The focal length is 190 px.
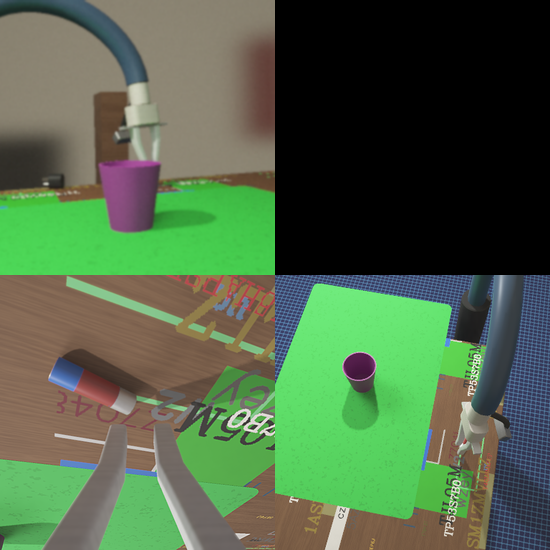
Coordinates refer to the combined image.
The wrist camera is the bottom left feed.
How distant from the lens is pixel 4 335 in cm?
9.6

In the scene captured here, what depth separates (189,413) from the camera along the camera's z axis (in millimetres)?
140

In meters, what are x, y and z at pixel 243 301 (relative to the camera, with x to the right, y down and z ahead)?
(0.053, -0.055, 0.093)

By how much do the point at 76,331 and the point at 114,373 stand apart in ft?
0.101

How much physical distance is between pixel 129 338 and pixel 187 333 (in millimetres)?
32

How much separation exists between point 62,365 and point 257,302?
104mm

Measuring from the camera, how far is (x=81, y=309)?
0.091 metres

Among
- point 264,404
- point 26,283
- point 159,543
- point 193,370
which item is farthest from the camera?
point 159,543

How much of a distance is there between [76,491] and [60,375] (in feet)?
0.497

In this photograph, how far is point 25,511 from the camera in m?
0.226

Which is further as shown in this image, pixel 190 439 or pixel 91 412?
pixel 190 439

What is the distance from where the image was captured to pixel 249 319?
0.099m

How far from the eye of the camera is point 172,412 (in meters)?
0.138

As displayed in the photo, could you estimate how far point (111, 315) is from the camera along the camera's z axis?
0.093 meters

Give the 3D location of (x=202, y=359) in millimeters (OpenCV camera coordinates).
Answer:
(39, -32, 112)

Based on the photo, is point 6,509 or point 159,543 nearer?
point 6,509

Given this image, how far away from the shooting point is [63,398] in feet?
0.406
